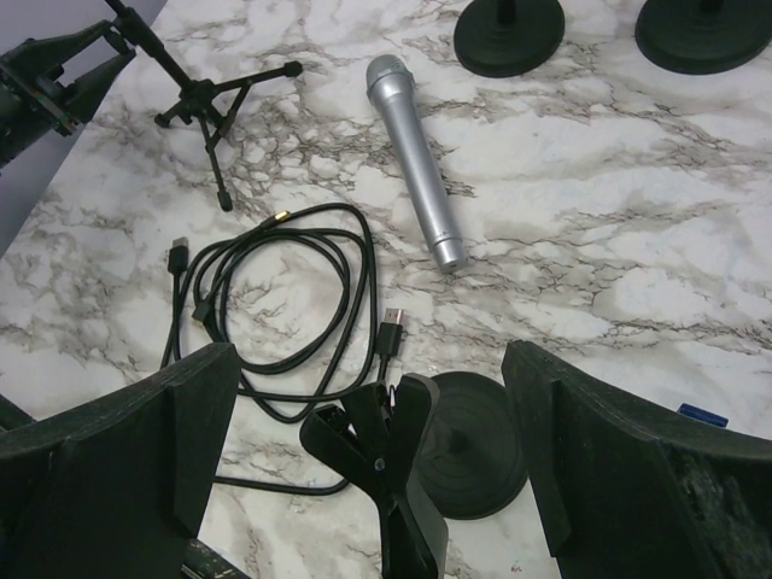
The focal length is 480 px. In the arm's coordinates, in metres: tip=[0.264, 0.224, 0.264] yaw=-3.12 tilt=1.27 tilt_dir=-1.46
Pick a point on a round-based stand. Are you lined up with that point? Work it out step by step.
Round-based stand: pixel (471, 467)
Going straight down, the gripper lands at: (469, 430)
Offset right in the picture ≈ -0.002 m
Offset up in the picture ≈ -0.026 m
Picture right, in the arm's axes = (cos(yaw), sin(yaw)) = (cos(-3.12), sin(-3.12)) = (-1.000, -0.022)
Picture up, in the arm's axes = (-sin(yaw), cos(yaw)) = (0.022, -1.000)
Move = offset right * picture right + offset up * picture up = -0.002 * (-1.000, -0.022) + (-0.026) * (0.022, -1.000) = (0.001, 0.026) m
Goal = tip + move = (0.264, 0.224) + (0.001, 0.026) = (0.265, 0.250) m
Distance to move = sqrt(0.001^2 + 0.026^2) = 0.026 m
Lined up (within 0.02 m)? 0.026 >= 0.02, so no
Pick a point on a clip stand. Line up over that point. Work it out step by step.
Clip stand: pixel (502, 36)
Going straight down, the gripper lands at: (469, 430)
Offset right in the picture ≈ 0.063 m
Offset up in the picture ≈ 0.372 m
Picture right, in the arm's axes = (cos(yaw), sin(yaw)) = (cos(-3.12), sin(-3.12)) = (-1.000, -0.022)
Picture up, in the arm's axes = (-sin(yaw), cos(yaw)) = (0.022, -1.000)
Move = offset right * picture right + offset up * picture up = 0.063 * (-1.000, -0.022) + 0.372 * (0.022, -1.000) = (-0.055, -0.373) m
Goal = tip + move = (0.264, 0.224) + (-0.055, -0.373) = (0.209, -0.149) m
Distance to move = sqrt((-0.055)^2 + (-0.373)^2) = 0.377 m
Lined up to begin with (within 0.02 m)? 0.377 >= 0.02, so no
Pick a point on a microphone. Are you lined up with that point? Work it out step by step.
Microphone: pixel (390, 79)
Going straight down, the gripper lands at: (469, 430)
Offset right in the picture ≈ -0.046 m
Offset up in the picture ≈ 0.323 m
Picture right, in the arm's axes = (cos(yaw), sin(yaw)) = (cos(-3.12), sin(-3.12)) = (-1.000, -0.022)
Picture up, in the arm's axes = (-sin(yaw), cos(yaw)) = (0.022, -1.000)
Move = offset right * picture right + offset up * picture up = -0.046 * (-1.000, -0.022) + 0.323 * (0.022, -1.000) = (0.053, -0.322) m
Goal = tip + move = (0.264, 0.224) + (0.053, -0.322) = (0.317, -0.098) m
Distance to move = sqrt(0.053^2 + (-0.322)^2) = 0.326 m
Lined up (within 0.02 m)? 0.326 >= 0.02, so no
